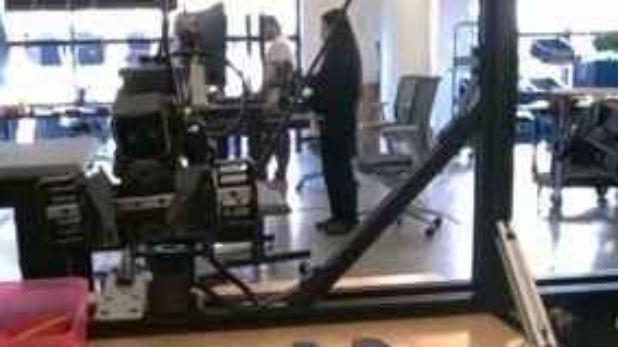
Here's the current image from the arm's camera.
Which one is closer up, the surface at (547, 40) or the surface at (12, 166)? The surface at (12, 166)
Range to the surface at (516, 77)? 30.9 in
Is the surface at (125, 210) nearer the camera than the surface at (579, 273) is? Yes
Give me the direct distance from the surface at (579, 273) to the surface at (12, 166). 32.2 in
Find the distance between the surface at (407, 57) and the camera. 204.8 in
